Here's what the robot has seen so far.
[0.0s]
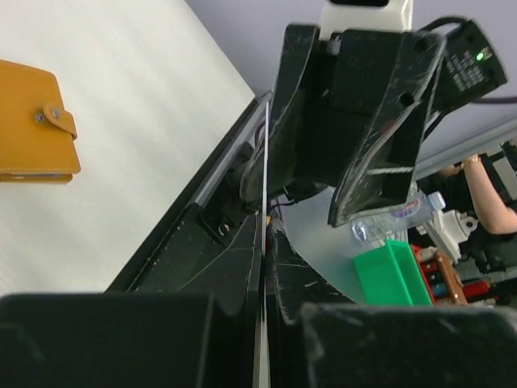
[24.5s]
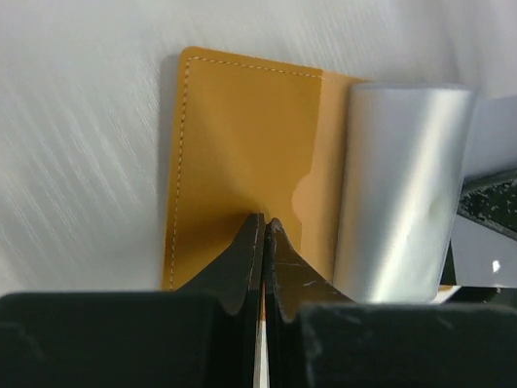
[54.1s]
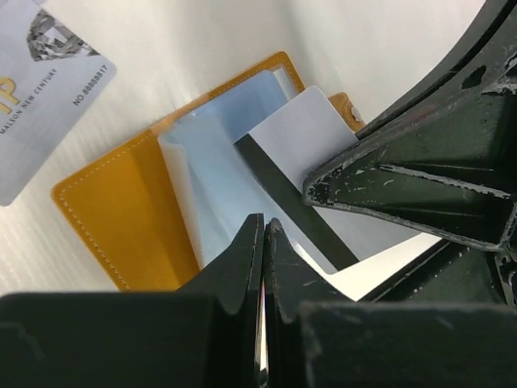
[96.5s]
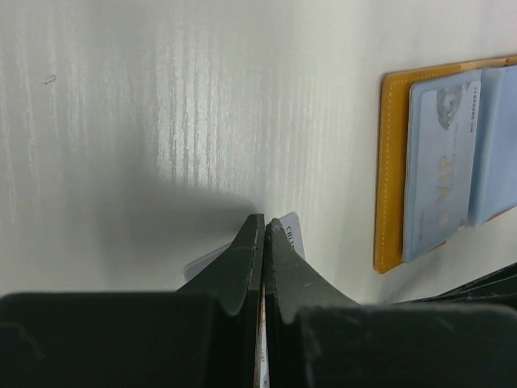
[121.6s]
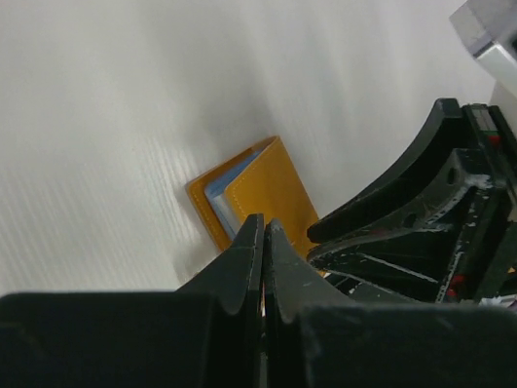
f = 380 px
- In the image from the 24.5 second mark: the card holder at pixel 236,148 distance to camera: 14.0 centimeters
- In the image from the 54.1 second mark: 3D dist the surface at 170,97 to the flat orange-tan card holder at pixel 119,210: 6.5 centimeters
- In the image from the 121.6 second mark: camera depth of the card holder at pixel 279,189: 26.9 centimeters
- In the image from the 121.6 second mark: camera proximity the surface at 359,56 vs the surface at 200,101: The surface at 200,101
